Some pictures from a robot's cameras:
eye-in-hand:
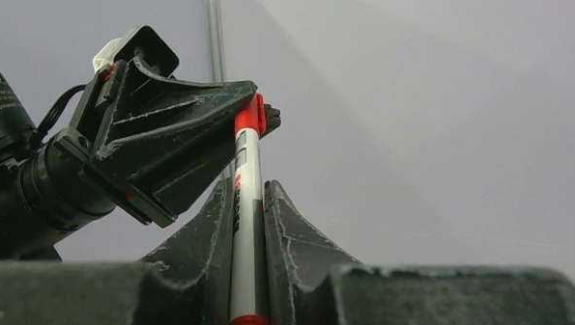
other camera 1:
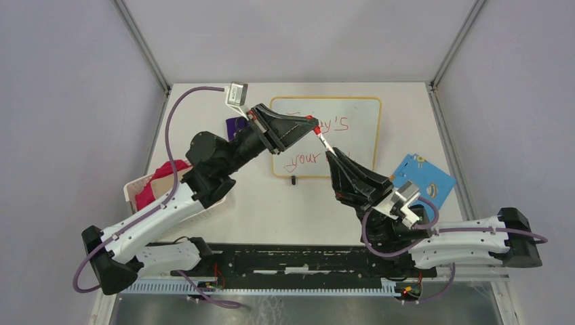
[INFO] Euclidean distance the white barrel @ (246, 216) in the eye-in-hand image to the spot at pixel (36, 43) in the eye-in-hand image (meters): 0.761
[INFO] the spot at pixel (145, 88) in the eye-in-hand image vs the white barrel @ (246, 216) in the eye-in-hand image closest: white barrel @ (246, 216) in the eye-in-hand image
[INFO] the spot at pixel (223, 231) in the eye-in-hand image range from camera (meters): 0.097
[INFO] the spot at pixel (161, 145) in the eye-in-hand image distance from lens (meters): 0.198
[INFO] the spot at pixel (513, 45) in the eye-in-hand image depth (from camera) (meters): 0.674
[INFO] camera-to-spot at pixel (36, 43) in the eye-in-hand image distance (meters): 0.706
